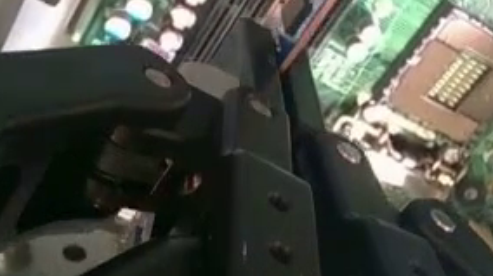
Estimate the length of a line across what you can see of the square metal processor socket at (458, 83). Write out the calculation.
Real span ≈ 4.0 cm
Opposite edges: (430, 129), (491, 32)
Apparent span = sqrt((491 - 430)^2 + (129 - 32)^2) = 115 px
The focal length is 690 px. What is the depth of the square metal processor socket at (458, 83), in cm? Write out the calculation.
Distance = focal length * real span / apparent span = 690 * 4.0 / 115 = 24.0 cm
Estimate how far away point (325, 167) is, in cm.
11.8
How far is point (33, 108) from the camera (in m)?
0.088
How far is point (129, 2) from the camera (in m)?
0.211
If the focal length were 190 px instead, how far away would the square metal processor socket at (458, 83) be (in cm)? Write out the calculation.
Distance = focal length * real span / apparent span = 190 * 4.0 / 115 = 6.6 cm
